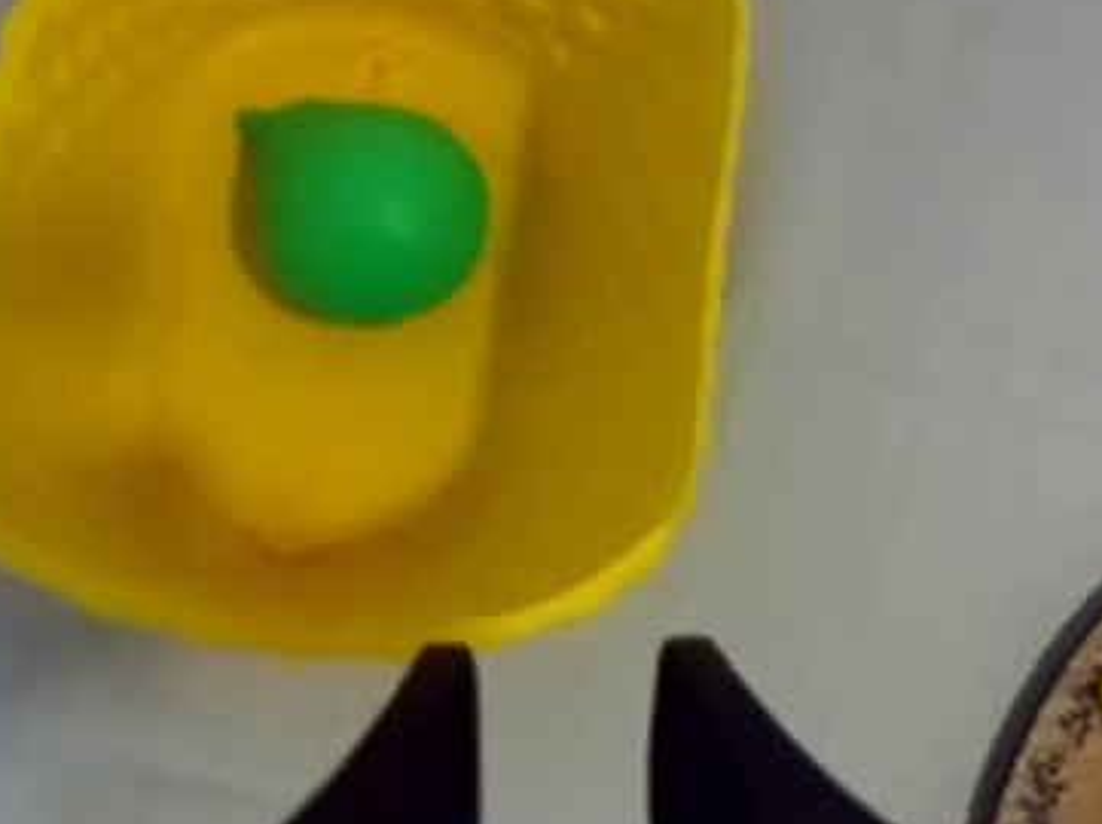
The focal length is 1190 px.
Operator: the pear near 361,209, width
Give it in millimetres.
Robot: about 73 mm
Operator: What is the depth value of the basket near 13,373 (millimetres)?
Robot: about 291 mm
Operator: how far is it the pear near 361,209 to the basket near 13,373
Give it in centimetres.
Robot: about 11.5 cm
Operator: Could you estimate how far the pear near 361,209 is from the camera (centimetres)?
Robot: about 34.6 cm
